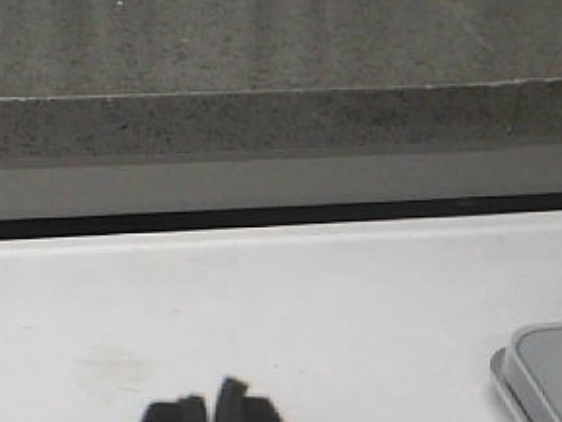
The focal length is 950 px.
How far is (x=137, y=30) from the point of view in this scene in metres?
0.63

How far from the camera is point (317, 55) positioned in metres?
0.61

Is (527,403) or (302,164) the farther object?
(302,164)

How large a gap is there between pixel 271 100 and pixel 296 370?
0.16 m

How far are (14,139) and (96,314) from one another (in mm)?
114

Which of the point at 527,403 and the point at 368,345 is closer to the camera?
the point at 527,403

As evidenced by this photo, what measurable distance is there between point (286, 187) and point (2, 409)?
0.771ft

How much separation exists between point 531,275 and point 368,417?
0.552 ft

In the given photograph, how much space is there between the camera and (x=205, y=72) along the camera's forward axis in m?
0.58

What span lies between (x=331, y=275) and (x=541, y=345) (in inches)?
5.62

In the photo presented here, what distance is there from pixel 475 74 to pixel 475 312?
0.485 ft

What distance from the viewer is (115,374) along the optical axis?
483 millimetres

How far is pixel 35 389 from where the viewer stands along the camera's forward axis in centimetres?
46.9

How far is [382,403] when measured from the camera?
47.8 centimetres

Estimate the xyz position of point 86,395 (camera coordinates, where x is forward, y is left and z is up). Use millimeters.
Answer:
(467, 97, -92)

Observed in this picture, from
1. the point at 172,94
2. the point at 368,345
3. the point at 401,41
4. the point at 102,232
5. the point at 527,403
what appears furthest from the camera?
the point at 401,41

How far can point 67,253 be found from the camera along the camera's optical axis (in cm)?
57.3

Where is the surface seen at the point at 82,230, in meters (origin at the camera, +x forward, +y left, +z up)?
(0.594, 0.125, -0.012)

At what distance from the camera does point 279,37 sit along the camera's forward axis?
63.0 centimetres

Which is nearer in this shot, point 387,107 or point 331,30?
point 387,107

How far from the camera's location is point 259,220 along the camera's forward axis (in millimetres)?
620

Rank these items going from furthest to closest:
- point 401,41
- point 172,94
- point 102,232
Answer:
point 401,41 > point 102,232 > point 172,94

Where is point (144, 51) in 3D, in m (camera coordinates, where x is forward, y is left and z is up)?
(0.600, 0.086, 0.101)
